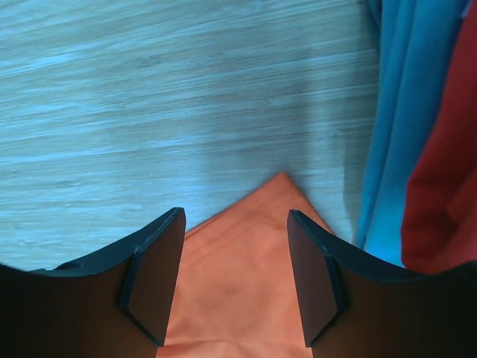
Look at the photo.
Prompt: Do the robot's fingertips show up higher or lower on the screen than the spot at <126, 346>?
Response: Higher

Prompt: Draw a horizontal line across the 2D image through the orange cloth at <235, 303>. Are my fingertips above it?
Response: Yes

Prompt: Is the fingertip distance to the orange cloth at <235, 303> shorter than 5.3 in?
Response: Yes

